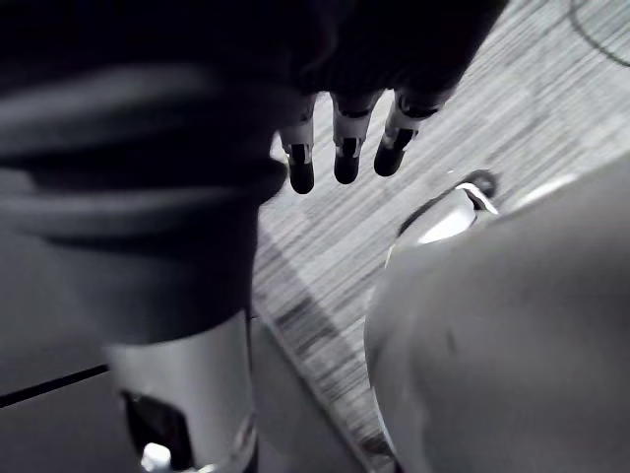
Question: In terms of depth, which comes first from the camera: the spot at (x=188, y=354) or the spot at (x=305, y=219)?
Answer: the spot at (x=188, y=354)

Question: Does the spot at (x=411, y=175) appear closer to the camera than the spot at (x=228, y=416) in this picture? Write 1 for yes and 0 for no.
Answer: 0

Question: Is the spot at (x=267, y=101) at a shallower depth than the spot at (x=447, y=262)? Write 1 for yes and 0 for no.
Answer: 1

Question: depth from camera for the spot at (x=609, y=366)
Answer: 6.4 centimetres

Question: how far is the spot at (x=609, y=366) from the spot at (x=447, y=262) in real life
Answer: 11.7 centimetres

